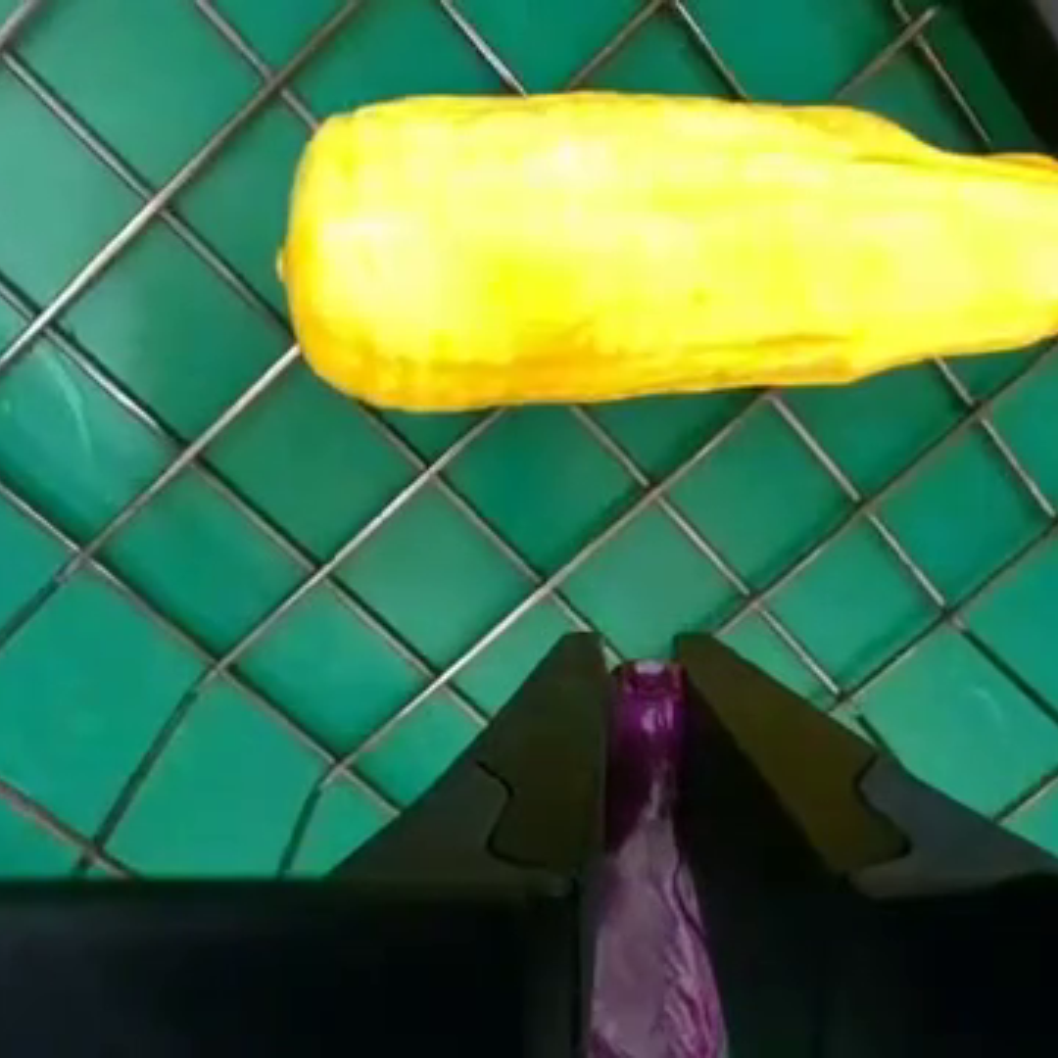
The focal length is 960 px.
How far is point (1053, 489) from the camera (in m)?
0.176
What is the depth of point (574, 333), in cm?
12.0
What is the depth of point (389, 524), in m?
0.163
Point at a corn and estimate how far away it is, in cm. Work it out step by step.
Pixel: (592, 245)
Edge pixels: (715, 101), (721, 386)
Span in the image = sqrt((721 - 715)^2 + (386 - 101)^2) = 285 px
Physical span: about 3.6 cm
Depth = focal length * physical span / span in the image = 960 * 3.6 / 285 = 12.1 cm
